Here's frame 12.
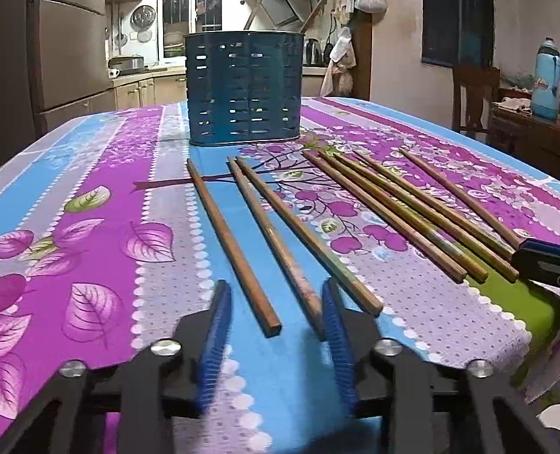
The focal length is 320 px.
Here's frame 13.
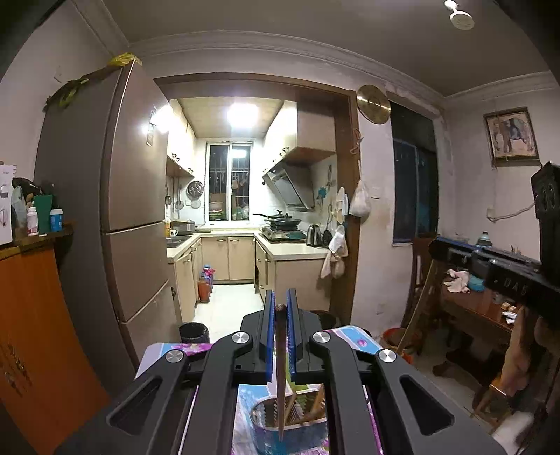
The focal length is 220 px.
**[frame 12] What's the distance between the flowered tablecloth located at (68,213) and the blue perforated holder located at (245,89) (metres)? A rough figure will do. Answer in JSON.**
{"result_m": 0.24}

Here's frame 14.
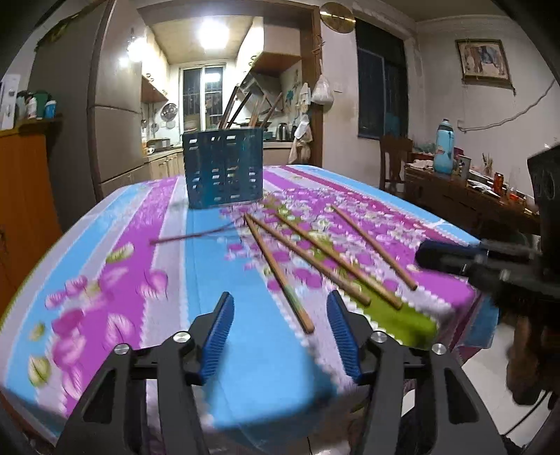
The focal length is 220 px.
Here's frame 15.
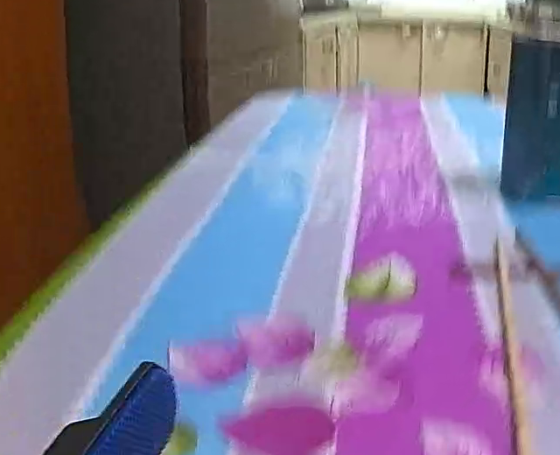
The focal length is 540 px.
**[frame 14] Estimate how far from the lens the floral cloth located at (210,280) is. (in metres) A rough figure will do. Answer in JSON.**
{"result_m": 0.20}

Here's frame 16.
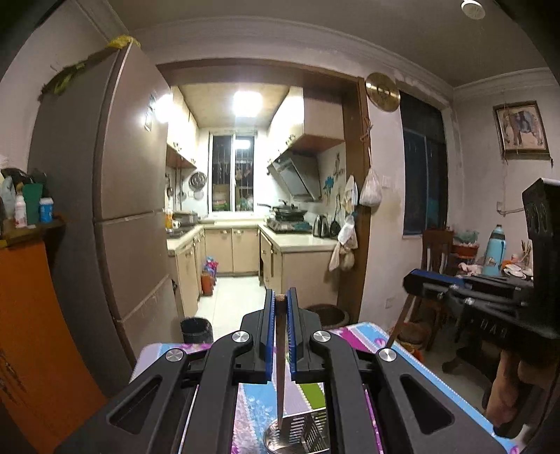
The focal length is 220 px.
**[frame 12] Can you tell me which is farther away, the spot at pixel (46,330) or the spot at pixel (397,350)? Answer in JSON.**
{"result": "spot at pixel (46,330)"}

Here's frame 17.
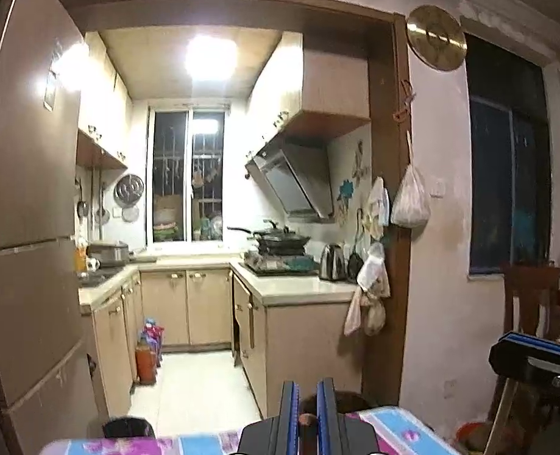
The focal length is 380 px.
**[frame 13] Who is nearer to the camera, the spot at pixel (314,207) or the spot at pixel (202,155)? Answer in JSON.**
{"result": "spot at pixel (314,207)"}

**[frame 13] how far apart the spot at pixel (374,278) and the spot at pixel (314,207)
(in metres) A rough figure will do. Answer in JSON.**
{"result_m": 1.04}

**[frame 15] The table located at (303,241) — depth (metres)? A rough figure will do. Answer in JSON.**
{"result_m": 0.37}

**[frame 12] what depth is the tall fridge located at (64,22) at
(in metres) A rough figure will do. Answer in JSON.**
{"result_m": 0.68}

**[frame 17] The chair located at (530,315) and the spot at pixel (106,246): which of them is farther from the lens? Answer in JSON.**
{"result": "spot at pixel (106,246)"}

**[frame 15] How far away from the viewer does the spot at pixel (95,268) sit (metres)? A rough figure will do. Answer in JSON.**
{"result_m": 0.36}

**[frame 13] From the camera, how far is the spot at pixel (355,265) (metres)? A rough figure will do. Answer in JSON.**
{"result_m": 1.56}

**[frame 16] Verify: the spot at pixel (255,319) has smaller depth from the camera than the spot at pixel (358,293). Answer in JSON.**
{"result": true}

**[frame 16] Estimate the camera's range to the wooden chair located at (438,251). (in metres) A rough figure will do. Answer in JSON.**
{"result_m": 1.60}

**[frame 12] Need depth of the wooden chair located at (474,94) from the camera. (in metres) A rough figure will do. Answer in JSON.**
{"result_m": 1.68}

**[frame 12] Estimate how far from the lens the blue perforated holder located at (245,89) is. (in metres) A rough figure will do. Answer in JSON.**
{"result_m": 0.35}

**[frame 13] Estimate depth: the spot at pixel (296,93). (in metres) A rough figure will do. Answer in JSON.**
{"result_m": 1.41}

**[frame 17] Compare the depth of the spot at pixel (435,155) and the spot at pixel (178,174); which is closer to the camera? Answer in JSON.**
{"result": "spot at pixel (435,155)"}

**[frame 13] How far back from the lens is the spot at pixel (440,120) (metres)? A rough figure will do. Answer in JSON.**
{"result_m": 1.66}

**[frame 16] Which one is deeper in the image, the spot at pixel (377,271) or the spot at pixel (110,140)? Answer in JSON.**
{"result": "spot at pixel (377,271)"}

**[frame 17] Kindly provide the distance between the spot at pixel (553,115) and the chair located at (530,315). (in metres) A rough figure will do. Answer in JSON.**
{"result_m": 1.32}

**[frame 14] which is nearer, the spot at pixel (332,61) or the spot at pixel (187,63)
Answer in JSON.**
{"result": "spot at pixel (332,61)"}

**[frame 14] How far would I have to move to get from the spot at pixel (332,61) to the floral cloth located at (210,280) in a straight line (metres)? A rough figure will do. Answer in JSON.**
{"result_m": 1.88}

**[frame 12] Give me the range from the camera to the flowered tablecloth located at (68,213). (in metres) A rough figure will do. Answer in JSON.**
{"result_m": 0.22}

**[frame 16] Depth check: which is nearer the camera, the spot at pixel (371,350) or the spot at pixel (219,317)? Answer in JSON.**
{"result": "spot at pixel (371,350)"}

